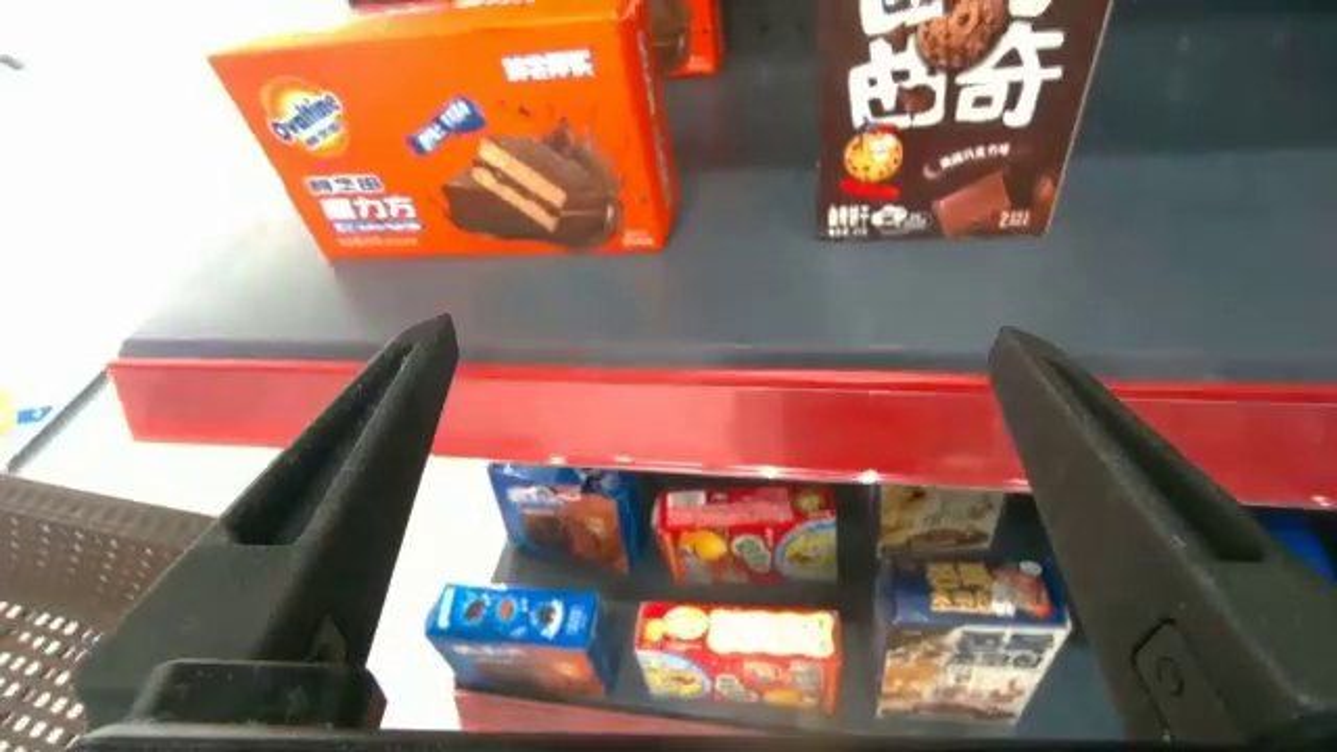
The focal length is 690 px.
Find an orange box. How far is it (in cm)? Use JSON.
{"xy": [456, 122], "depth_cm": 26.8}
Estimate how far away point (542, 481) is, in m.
0.620
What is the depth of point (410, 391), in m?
0.101
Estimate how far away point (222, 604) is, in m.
0.067
